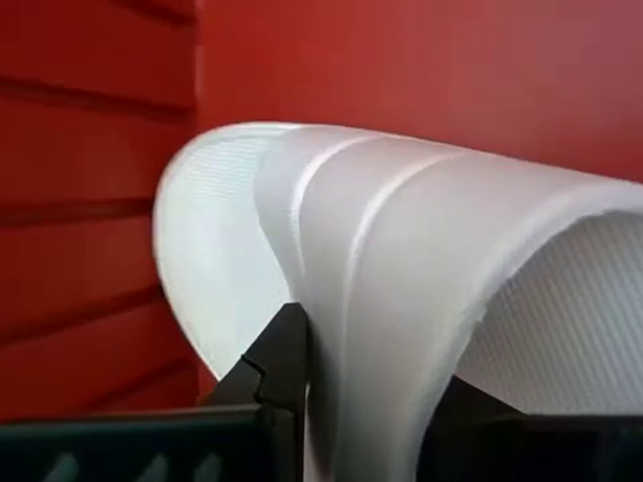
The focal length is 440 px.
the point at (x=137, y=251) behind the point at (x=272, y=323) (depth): 4.6 cm
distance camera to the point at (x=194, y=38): 15.3 cm
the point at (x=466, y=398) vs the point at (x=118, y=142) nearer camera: the point at (x=466, y=398)
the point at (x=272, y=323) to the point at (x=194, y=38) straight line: 11.4 cm
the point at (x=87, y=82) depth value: 12.0 cm
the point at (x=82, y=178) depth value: 12.1 cm
